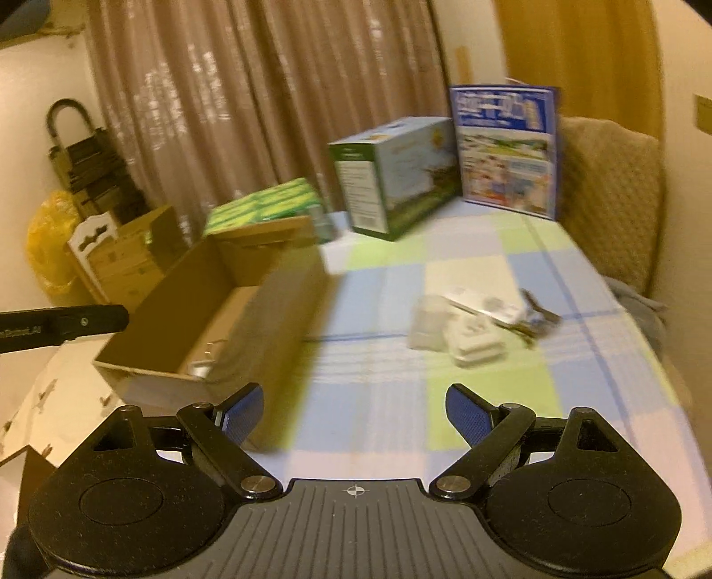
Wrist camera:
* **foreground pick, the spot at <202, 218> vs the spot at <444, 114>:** The spot at <444, 114>.
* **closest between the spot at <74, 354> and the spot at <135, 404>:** The spot at <135, 404>.
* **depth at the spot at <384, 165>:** 55.7 centimetres.
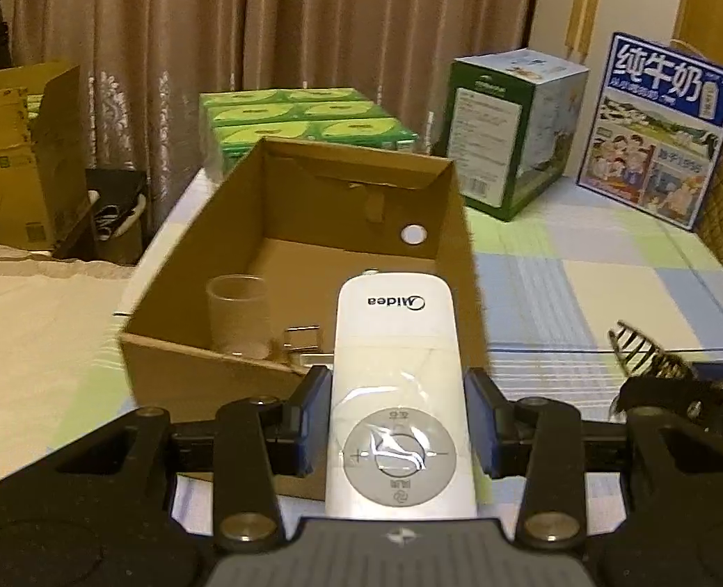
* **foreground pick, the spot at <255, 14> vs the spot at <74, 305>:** The spot at <74, 305>.
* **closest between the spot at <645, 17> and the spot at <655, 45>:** The spot at <655, 45>.
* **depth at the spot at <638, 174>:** 75.0 centimetres.
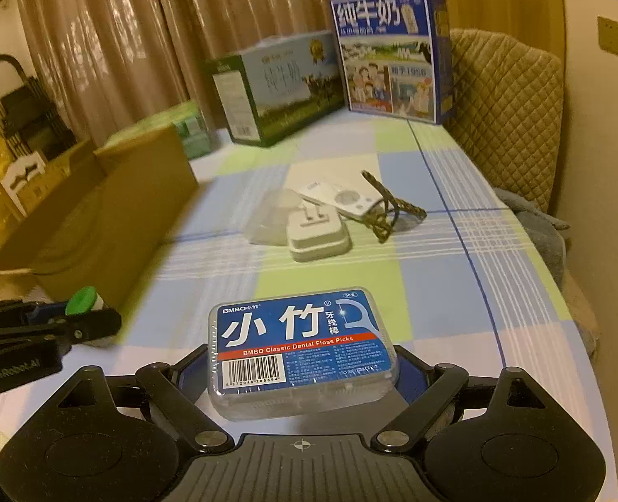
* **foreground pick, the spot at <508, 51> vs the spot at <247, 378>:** The spot at <247, 378>.
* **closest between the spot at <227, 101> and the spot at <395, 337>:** The spot at <395, 337>.
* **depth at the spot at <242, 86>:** 50.8 centimetres.
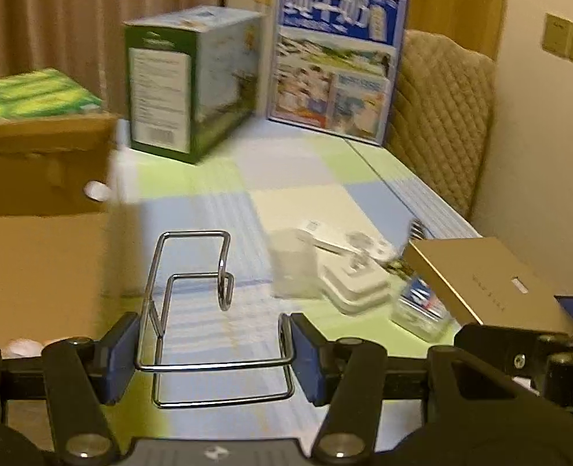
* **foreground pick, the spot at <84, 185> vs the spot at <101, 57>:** The spot at <84, 185>.
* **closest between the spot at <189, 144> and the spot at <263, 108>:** The spot at <189, 144>.
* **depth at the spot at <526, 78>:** 90.8 centimetres.
